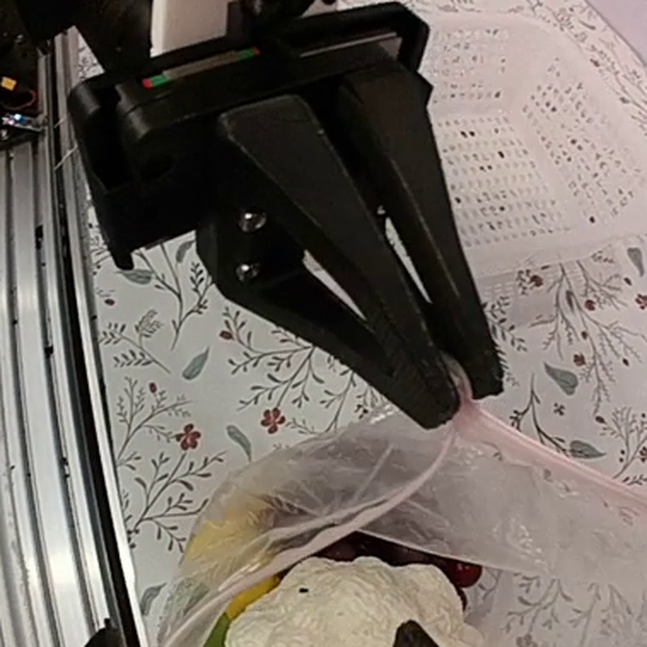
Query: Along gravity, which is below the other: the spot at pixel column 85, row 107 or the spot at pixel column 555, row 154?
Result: the spot at pixel column 555, row 154
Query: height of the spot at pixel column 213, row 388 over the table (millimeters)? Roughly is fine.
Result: 0 mm
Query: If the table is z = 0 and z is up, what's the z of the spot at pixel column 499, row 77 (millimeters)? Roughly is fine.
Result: 42 mm
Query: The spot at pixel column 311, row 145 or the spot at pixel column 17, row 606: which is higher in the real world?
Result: the spot at pixel column 311, row 145
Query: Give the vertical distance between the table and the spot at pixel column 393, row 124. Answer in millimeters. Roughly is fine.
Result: 313 mm
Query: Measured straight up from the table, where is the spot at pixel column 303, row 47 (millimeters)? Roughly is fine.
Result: 319 mm
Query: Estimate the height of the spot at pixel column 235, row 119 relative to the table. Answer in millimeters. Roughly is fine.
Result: 322 mm
